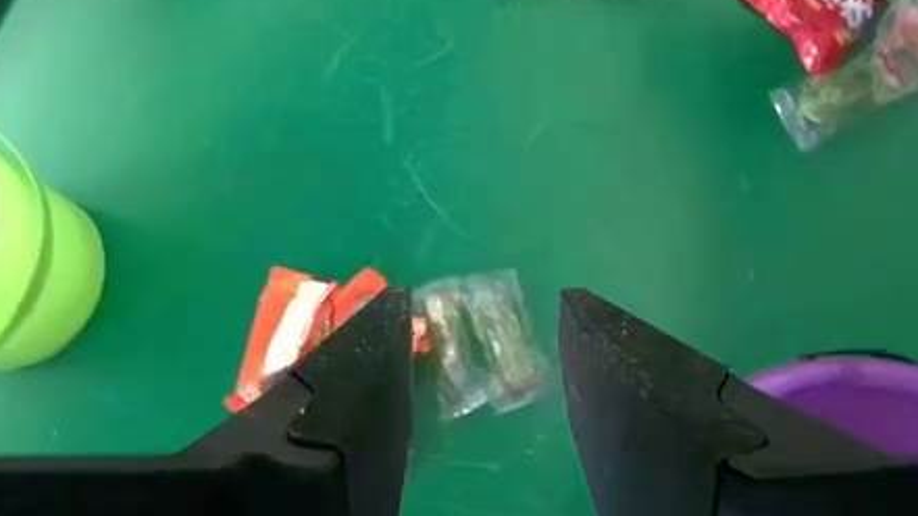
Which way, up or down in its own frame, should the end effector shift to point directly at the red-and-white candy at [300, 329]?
down

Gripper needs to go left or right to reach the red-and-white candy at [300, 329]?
left

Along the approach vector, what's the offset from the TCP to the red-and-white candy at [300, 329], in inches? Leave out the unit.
9.1

